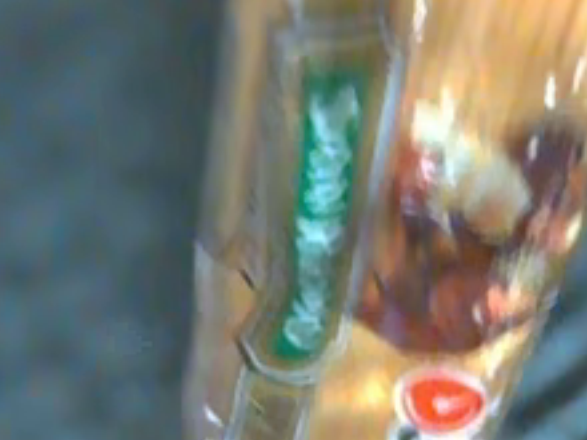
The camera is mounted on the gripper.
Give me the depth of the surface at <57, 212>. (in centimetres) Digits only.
27.6
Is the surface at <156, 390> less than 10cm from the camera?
No.
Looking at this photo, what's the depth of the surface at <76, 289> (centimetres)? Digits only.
27.7
